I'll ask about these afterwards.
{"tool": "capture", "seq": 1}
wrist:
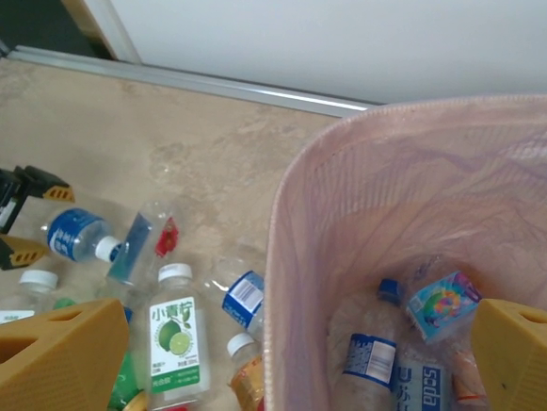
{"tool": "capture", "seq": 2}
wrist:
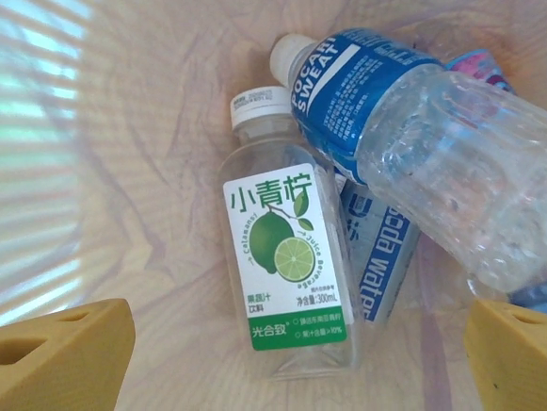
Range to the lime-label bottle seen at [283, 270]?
Around 197 mm.
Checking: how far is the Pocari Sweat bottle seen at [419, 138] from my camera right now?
Around 141 mm.
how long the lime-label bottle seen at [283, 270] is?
Around 157 mm.
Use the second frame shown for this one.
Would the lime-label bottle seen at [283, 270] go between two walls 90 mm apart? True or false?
True.
